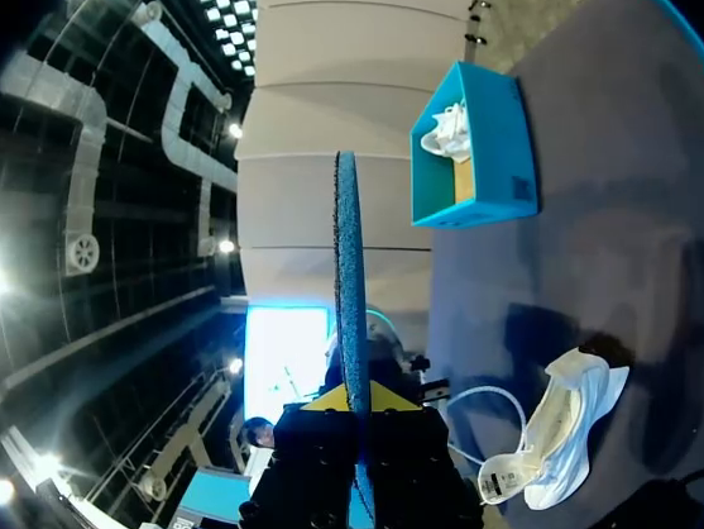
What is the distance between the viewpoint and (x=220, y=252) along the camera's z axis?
5.897 m

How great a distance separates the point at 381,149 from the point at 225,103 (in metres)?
5.083

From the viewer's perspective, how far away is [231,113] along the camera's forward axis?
189.74 inches

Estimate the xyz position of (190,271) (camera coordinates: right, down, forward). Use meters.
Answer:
(-3.486, 0.088, 4.980)

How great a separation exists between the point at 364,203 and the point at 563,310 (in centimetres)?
167.5

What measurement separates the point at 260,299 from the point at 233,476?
1.984 meters

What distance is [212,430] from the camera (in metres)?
5.311

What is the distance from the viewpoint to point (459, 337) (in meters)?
0.712

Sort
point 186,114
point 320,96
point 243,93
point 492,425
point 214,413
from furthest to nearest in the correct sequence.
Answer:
point 214,413 → point 243,93 → point 186,114 → point 320,96 → point 492,425

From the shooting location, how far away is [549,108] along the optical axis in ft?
1.019

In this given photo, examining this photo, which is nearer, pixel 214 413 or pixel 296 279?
pixel 296 279

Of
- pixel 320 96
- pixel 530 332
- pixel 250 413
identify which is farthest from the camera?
pixel 320 96

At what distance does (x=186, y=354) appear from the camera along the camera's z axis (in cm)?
477.2

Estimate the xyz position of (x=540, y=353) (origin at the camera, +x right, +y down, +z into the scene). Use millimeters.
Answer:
(332, 151, 363)

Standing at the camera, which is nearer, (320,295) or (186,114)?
(320,295)

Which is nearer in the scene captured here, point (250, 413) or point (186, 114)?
point (250, 413)

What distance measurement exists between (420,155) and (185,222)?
5.405m

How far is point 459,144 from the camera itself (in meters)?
0.554

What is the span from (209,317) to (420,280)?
5.342 meters

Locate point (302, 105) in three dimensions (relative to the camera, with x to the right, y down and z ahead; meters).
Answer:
(-0.396, -1.261, 1.817)

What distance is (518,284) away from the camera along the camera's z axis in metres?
0.450

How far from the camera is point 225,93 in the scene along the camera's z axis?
4578 millimetres

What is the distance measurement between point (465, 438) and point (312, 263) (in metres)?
1.643
